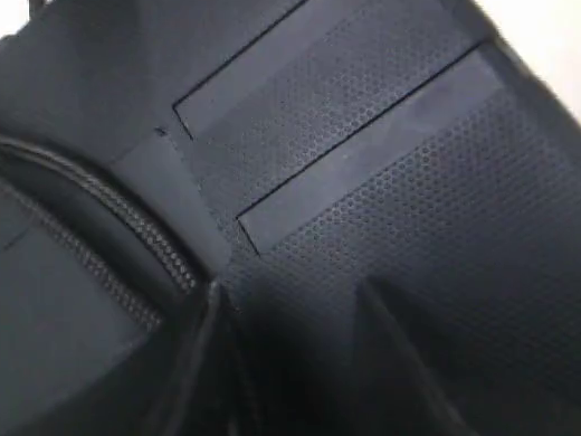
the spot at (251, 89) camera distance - 14.5cm
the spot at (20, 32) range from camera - 17.4cm
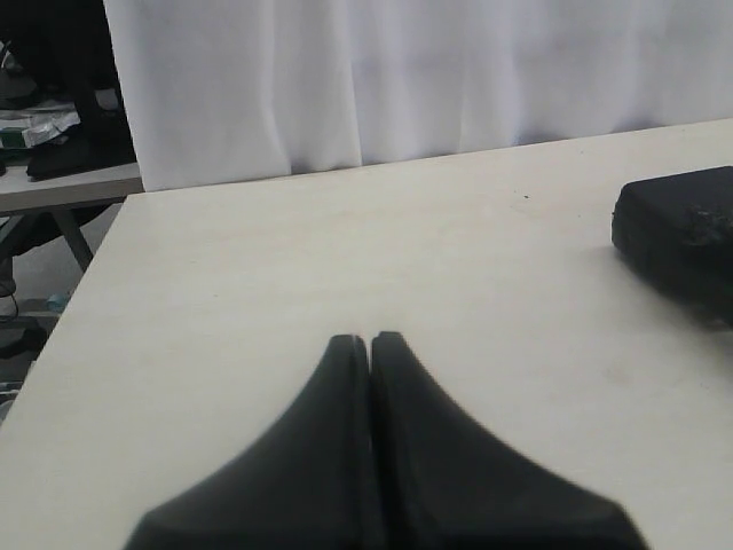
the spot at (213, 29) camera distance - 58.2cm
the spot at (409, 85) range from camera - 65.8cm
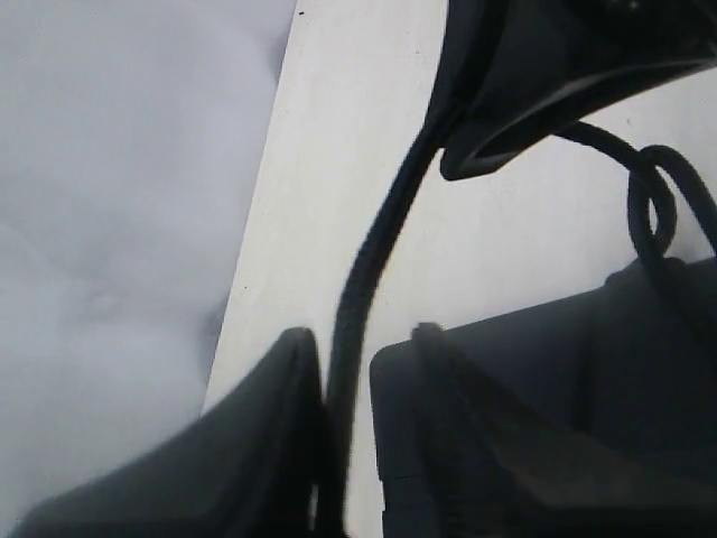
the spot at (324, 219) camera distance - 44.0cm
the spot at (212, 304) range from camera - 47.7cm
